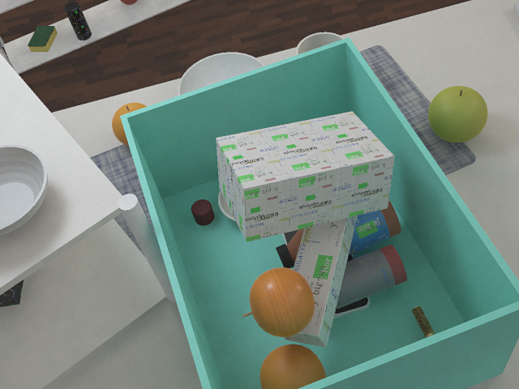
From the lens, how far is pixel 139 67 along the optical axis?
219.5 centimetres

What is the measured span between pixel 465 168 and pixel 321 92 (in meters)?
0.222

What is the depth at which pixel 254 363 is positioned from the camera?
75.0cm

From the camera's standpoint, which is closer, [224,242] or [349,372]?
[349,372]

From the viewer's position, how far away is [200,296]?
2.661 ft

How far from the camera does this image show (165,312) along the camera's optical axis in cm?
81.0

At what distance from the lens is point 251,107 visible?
83.5 cm

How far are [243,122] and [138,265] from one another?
0.763 feet

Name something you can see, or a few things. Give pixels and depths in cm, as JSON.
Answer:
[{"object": "cylinder", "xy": [203, 212], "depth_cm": 85.5}]

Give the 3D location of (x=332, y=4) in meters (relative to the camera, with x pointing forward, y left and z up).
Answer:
(2.256, -0.253, 0.663)

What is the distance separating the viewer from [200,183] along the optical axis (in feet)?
3.001

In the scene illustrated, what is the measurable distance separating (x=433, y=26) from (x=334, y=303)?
0.566 metres

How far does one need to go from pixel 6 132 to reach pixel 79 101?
4.730ft

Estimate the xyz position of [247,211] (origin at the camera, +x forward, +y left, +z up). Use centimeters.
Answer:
(63.8, 1.2, -1.7)

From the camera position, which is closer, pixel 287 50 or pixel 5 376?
pixel 5 376

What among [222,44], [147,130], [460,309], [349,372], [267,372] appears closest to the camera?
[349,372]

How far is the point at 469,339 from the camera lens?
585 mm

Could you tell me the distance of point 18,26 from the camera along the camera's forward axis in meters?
2.424
